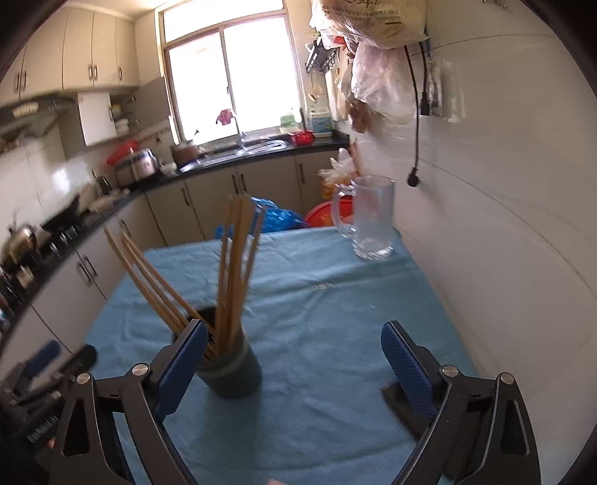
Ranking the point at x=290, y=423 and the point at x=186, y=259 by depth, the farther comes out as the point at x=186, y=259.
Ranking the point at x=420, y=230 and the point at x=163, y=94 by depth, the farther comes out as the point at x=163, y=94.
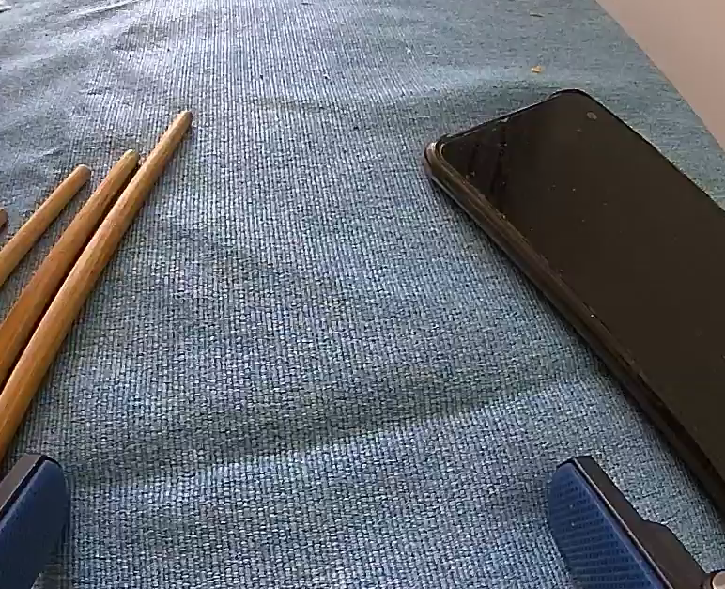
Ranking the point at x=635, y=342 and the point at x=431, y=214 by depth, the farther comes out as the point at x=431, y=214.
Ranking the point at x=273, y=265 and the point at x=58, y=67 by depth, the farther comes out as the point at x=58, y=67.
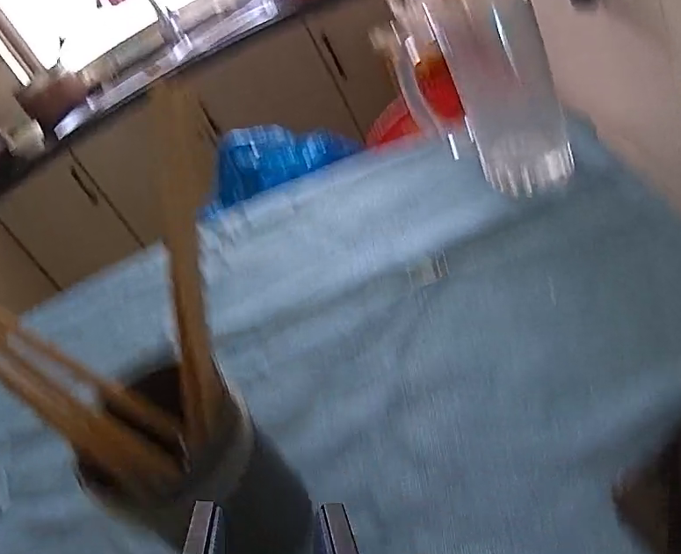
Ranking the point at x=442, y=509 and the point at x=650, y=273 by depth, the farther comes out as the point at x=650, y=273.
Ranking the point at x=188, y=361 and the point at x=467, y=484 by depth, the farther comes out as the point at x=467, y=484.
